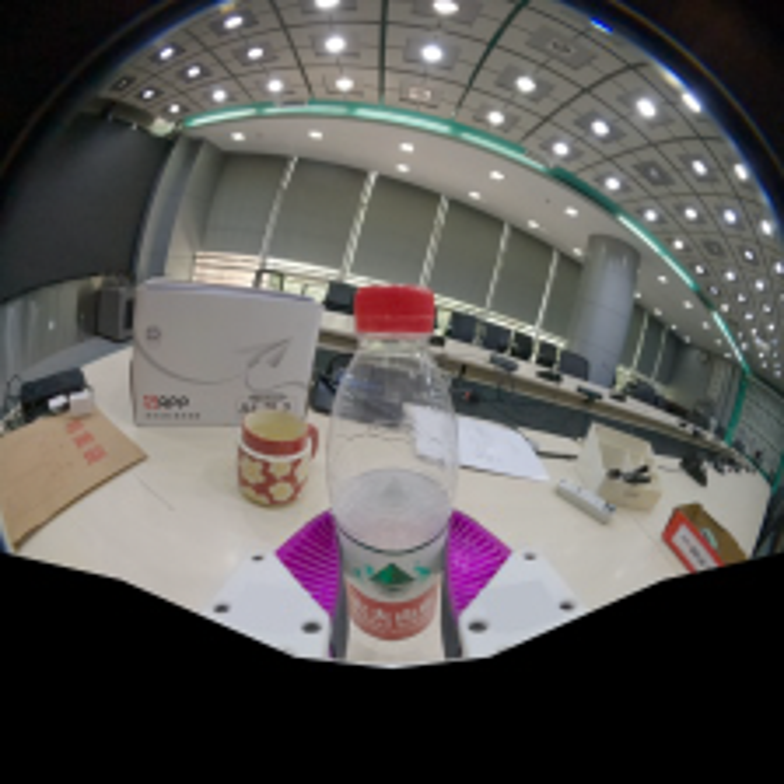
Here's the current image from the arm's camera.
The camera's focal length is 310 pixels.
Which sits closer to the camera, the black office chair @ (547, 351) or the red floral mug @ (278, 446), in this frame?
the red floral mug
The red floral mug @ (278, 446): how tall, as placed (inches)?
3.5 inches
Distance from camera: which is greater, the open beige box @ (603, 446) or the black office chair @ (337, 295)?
the black office chair
